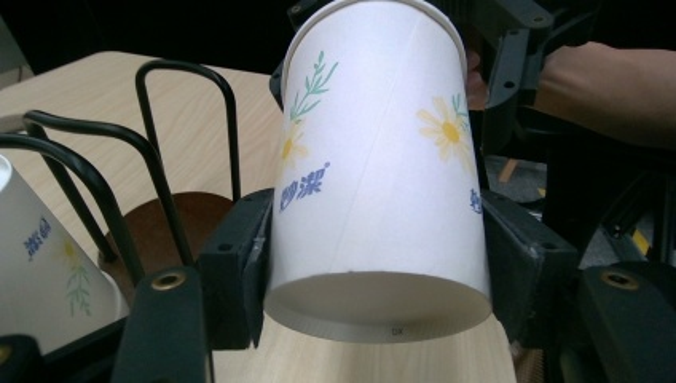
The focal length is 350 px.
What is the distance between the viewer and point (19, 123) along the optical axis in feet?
1.264

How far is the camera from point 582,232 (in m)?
0.435

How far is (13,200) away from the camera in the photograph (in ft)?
0.369

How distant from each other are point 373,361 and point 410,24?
0.194 meters

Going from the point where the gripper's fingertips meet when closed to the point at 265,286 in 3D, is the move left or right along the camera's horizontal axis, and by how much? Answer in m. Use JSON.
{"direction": "left", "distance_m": 0.025}

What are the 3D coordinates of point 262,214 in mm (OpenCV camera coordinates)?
(-17, 5, 79)

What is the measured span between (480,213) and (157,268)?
23.1cm

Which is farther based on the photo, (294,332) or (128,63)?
(128,63)

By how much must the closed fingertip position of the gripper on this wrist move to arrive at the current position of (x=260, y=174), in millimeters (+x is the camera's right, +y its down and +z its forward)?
(-88, -25, 237)

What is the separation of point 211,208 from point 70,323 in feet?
0.524

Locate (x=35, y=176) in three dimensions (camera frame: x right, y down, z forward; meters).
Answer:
(-0.279, -0.014, 0.317)

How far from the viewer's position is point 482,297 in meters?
0.067

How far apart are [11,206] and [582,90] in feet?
1.168

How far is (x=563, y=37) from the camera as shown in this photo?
0.129 metres

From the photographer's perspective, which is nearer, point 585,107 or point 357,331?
point 357,331

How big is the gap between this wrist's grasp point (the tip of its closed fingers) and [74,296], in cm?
12.0

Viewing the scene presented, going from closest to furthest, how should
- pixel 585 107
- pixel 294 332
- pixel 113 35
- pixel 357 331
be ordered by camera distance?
pixel 357 331, pixel 294 332, pixel 585 107, pixel 113 35

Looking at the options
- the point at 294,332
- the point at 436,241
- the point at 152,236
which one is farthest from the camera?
the point at 152,236

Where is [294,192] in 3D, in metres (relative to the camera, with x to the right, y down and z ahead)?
(-0.009, 0.000, 0.071)

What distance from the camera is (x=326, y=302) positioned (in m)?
0.073

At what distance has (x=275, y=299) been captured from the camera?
73mm

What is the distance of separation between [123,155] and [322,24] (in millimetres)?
342

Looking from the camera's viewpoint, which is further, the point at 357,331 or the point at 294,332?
the point at 294,332

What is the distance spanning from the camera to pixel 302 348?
0.215 meters

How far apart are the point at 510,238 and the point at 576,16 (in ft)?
0.363

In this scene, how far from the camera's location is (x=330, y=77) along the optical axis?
8.1 cm

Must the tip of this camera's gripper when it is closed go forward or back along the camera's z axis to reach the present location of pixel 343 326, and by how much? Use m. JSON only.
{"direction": "back", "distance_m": 0.027}
